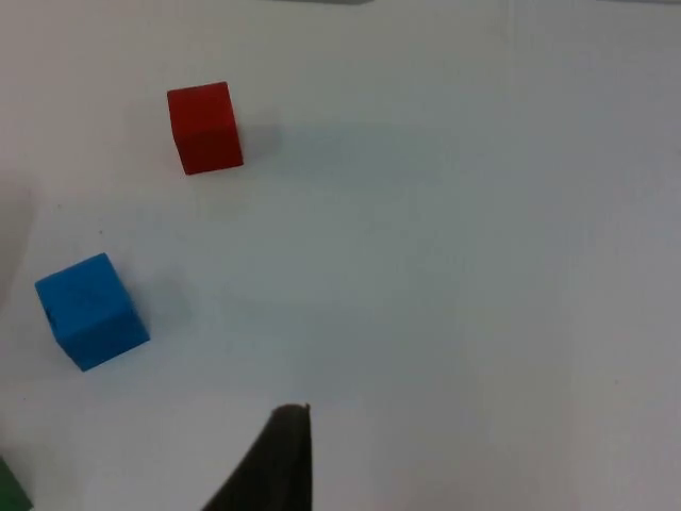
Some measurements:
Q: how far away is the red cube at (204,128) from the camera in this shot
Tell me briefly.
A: Maybe 49.5 centimeters.
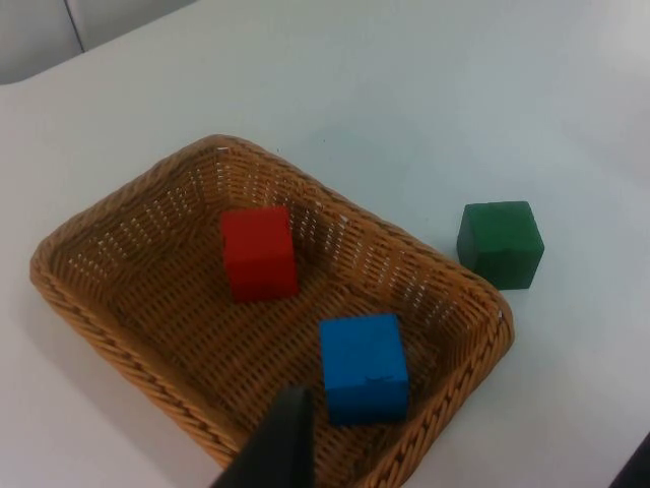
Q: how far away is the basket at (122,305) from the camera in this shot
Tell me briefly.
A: Maybe 46.9 centimeters.
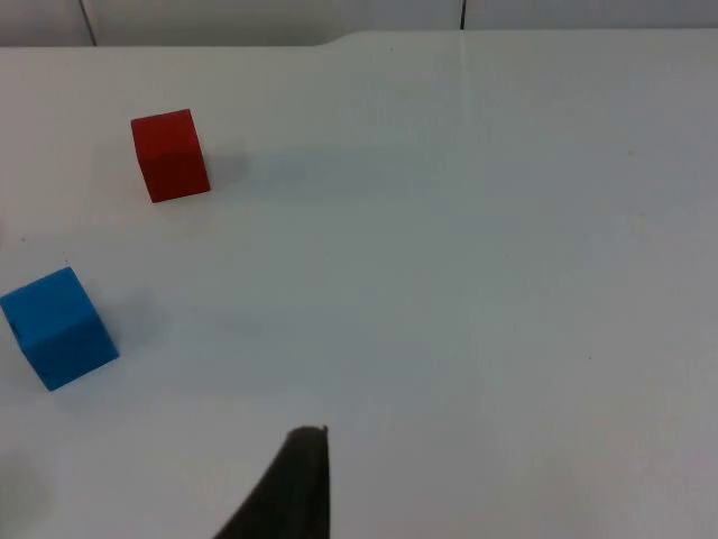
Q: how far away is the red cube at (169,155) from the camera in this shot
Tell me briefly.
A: Maybe 53.6 centimeters.
